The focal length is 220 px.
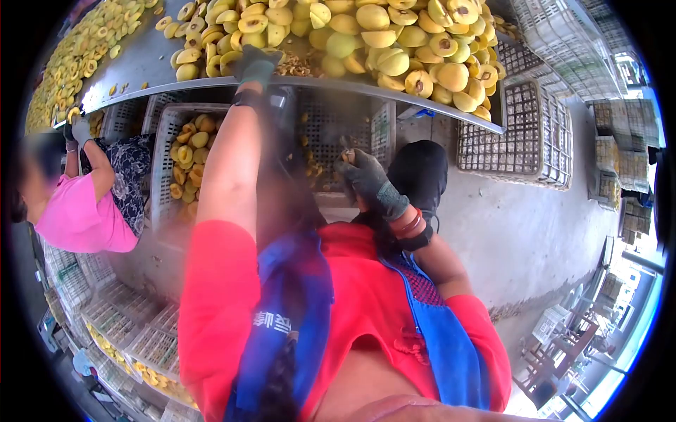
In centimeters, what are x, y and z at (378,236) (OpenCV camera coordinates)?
(7.5, 6.8, 43.2)

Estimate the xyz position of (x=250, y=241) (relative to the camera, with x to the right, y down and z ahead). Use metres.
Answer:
(-0.104, 0.045, 0.232)

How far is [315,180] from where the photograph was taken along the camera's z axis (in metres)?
0.882

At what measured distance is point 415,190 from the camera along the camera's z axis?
484 millimetres

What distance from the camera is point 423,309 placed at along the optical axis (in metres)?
0.237

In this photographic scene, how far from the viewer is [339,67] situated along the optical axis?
0.444 meters

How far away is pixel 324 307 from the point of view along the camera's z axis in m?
0.209

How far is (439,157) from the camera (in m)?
0.450

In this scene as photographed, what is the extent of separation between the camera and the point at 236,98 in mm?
311

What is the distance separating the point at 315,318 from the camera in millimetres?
194

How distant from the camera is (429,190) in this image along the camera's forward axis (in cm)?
45.9

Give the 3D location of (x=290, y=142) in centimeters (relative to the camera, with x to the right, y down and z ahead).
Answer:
(-19.8, -23.6, 80.8)
